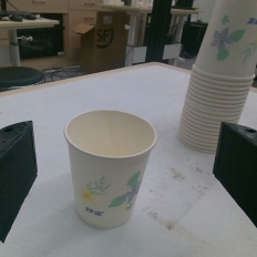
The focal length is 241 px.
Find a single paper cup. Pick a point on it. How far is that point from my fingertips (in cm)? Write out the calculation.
Where the fingertips would meet: at (124, 148), depth ~ 11.4 cm
Single paper cup: at (110, 166), depth ~ 15.6 cm
Ahead = object depth - fingertip depth = 15.6 - 11.4 = 4.2 cm
Right of the fingertips ~ -0.6 cm
Down from the fingertips ~ 1.4 cm
Straight-line distance = sqrt(ahead**2 + right**2 + down**2) = sqrt(4.2**2 + (-0.6)**2 + 1.4**2) = 4.5 cm
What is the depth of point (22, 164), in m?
0.089
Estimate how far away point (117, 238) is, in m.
0.195
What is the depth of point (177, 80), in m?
0.601
